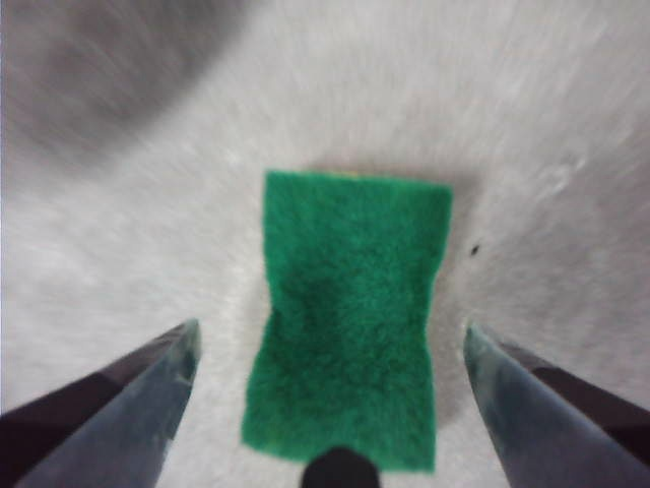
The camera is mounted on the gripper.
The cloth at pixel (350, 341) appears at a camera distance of 6.3 inches.
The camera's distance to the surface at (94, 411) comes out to 3.2 inches.
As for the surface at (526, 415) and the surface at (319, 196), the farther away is the surface at (319, 196).
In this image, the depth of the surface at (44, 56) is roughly 8.1 inches.
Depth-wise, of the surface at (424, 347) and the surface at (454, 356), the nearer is the surface at (424, 347).
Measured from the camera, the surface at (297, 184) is 6.6 inches away.
